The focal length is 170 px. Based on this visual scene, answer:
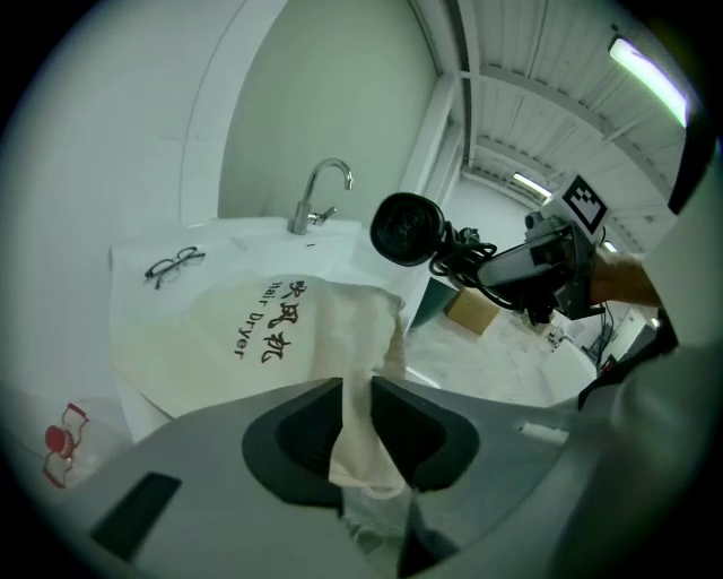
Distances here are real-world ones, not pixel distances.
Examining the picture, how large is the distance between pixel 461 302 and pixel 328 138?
219.0 centimetres

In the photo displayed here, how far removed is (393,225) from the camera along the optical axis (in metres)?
0.150

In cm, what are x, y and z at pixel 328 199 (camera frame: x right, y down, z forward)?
(-17.9, -49.9, 84.9)

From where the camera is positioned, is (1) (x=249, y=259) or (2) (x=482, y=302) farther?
(2) (x=482, y=302)

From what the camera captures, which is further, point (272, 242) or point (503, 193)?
point (503, 193)

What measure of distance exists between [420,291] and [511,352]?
2.659m

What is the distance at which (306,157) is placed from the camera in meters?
0.601

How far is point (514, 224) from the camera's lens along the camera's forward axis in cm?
316.9

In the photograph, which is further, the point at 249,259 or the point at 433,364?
the point at 433,364

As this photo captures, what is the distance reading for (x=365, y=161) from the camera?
91.8cm

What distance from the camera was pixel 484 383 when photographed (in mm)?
1395

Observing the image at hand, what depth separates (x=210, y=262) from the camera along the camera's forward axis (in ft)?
0.950

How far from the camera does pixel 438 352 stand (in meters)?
1.591

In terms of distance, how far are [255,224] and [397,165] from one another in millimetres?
1373

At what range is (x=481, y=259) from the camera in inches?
6.64

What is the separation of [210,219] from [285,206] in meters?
0.383

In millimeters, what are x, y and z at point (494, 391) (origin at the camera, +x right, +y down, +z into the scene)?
(1369, 1035, 1339)
